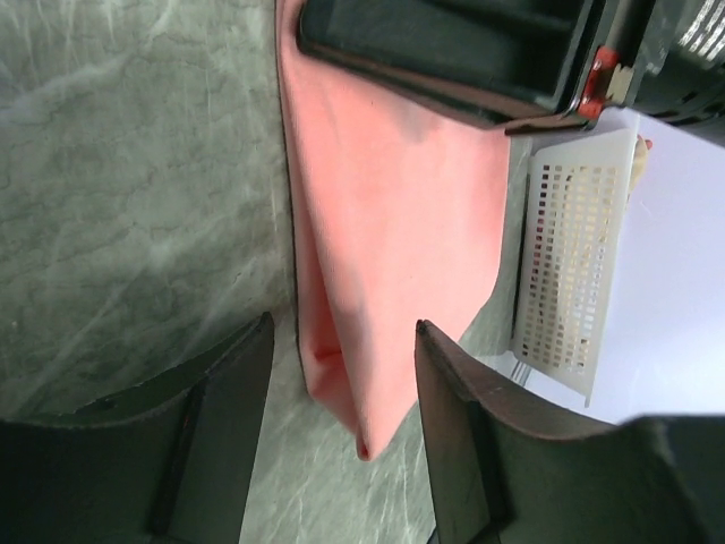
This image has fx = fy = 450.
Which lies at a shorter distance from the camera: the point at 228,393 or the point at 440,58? the point at 228,393
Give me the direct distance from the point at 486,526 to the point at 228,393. ~6.1 centimetres
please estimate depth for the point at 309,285 ~16.9 centimetres
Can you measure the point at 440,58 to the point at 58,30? ~9.6 centimetres
